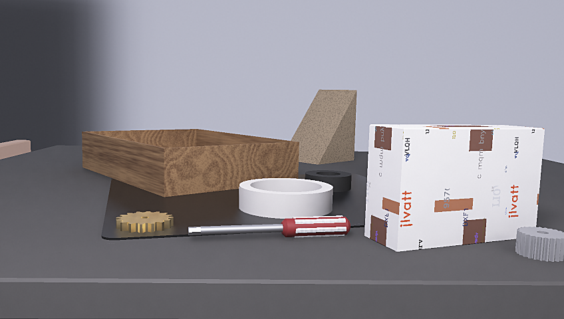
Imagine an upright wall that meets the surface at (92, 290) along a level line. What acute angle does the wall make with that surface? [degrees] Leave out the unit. 0
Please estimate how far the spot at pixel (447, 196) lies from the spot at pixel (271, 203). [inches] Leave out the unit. 6.6
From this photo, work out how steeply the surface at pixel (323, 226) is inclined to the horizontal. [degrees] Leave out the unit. 68
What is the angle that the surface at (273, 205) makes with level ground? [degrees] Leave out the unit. 90
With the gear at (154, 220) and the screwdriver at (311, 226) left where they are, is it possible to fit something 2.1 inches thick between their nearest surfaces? no
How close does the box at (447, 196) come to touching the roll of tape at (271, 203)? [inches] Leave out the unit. 2.8
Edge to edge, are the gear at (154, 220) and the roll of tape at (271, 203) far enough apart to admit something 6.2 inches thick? no
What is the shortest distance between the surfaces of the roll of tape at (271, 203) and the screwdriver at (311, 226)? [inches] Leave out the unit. 1.9
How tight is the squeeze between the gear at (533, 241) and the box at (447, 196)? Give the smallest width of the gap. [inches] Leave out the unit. 0.8
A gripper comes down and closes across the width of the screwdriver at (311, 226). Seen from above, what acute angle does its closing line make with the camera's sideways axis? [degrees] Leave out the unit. 77
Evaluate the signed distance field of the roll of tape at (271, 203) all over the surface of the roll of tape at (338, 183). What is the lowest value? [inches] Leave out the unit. 2.4
